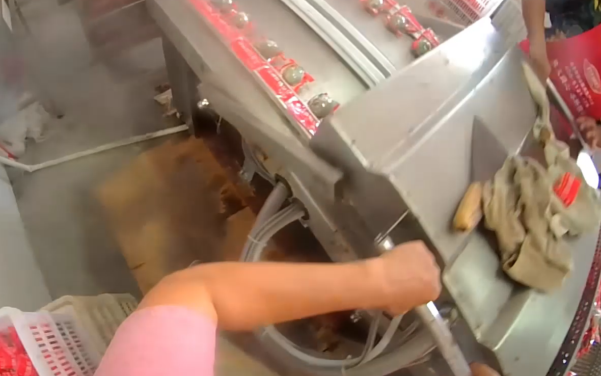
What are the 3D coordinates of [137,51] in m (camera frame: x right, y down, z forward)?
(-0.743, -0.637, 1.219)

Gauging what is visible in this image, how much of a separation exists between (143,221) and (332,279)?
106.9 cm

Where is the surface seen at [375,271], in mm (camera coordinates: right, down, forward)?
(81, 87, 318)

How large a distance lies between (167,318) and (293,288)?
119 millimetres

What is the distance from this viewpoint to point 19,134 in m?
1.024

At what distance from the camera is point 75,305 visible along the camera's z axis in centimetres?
60.2

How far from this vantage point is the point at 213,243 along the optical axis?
1283 millimetres

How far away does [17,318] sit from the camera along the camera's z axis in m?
0.359

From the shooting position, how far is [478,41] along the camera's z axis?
0.623m

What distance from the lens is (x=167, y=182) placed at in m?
1.228

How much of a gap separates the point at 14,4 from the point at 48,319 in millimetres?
1479

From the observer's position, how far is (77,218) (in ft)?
3.123

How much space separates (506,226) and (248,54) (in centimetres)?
58.4

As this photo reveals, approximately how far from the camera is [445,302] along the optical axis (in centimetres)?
42.7

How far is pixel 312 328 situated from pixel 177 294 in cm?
113.4

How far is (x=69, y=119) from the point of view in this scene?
3.888ft

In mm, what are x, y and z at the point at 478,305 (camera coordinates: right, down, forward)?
(280, 181, 401)
